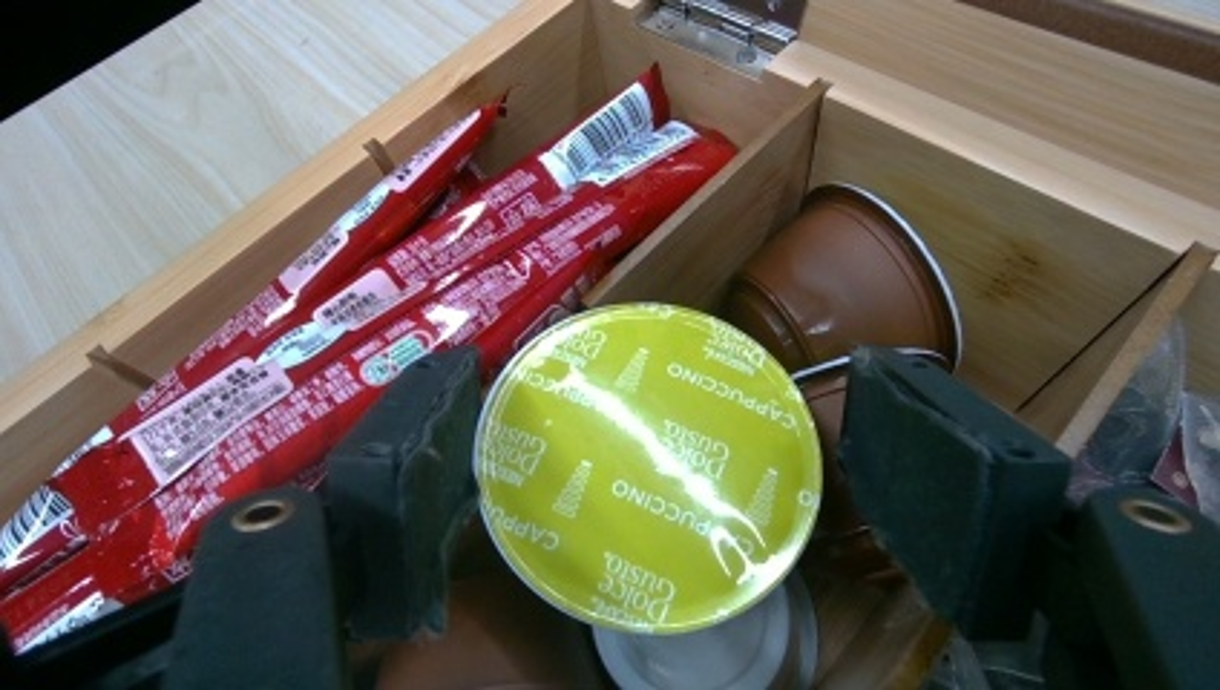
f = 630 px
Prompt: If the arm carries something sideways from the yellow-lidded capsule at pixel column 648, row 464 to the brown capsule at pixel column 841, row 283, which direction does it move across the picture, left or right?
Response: right

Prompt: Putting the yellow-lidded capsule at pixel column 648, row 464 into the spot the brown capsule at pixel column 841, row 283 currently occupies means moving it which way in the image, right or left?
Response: right

